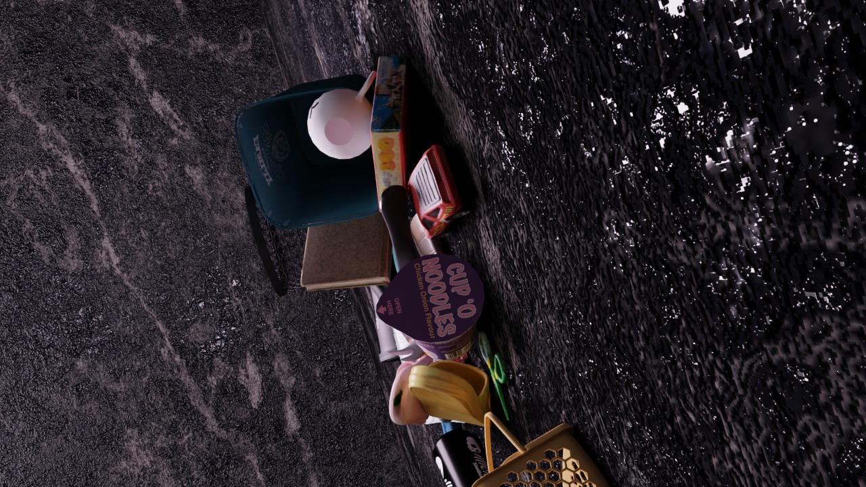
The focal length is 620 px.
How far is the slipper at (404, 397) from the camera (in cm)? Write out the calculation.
Opposite edges: (424, 355), (421, 425)
Physical size across the view ≈ 10.6 cm
Apparent size = √((424 − 421)² + (425 − 355)²) = 70 px
Distance from the camera = focal length × physical size ÷ apparent size = 620 × 10.6 ÷ 70 = 93.9 cm
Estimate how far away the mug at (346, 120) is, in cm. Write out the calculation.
Opposite edges: (375, 71), (324, 154)
Physical size across the view ≈ 12.6 cm
Apparent size = √((375 − 324)² + (154 − 71)²) = 97 px
Distance from the camera = focal length × physical size ÷ apparent size = 620 × 12.6 ÷ 97 = 80.5 cm
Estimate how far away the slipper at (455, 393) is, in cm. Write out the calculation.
Opposite edges: (408, 387), (489, 387)
Physical size across the view ≈ 11.4 cm
Apparent size = 489 − 408 = 81 px
Distance from the camera = focal length × physical size ÷ apparent size = 620 × 11.4 ÷ 81 = 87.3 cm
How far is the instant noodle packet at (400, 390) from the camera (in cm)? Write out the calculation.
Opposite edges: (396, 329), (405, 425)
Physical size across the view ≈ 17.9 cm
Apparent size = √((405 − 396)² + (425 − 329)²) = 96 px
Distance from the camera = focal length × physical size ÷ apparent size = 620 × 17.9 ÷ 96 = 115.6 cm
